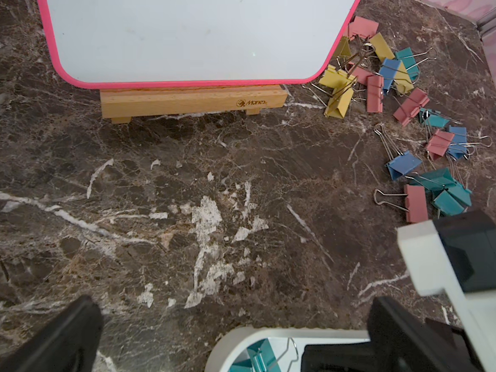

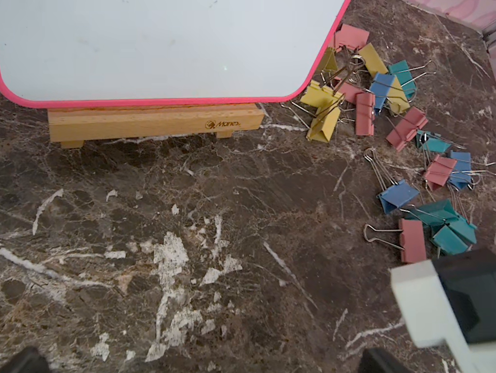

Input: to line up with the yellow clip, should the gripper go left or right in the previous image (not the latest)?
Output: Right
